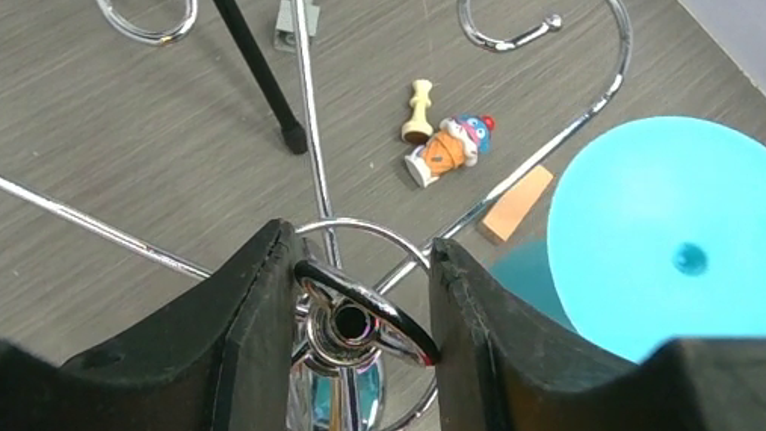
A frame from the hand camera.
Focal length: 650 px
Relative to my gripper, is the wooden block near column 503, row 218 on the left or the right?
Right
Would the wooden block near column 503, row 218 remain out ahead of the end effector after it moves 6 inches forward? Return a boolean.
True
